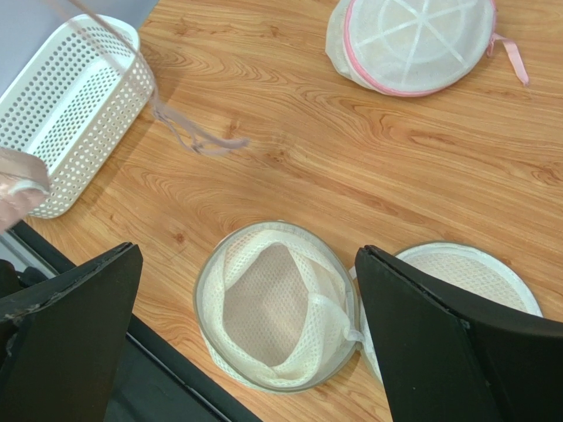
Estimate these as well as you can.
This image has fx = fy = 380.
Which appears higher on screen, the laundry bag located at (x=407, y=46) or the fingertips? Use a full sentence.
In the photo, the laundry bag located at (x=407, y=46) appears higher than the fingertips.
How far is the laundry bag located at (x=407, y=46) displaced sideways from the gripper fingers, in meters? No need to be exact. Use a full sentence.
Laterally, the laundry bag located at (x=407, y=46) lies away from the gripper tips by 0.18 meters right.
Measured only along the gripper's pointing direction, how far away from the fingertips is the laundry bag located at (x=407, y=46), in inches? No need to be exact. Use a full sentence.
To be level with the laundry bag located at (x=407, y=46), the gripper must still advance 13 inches.
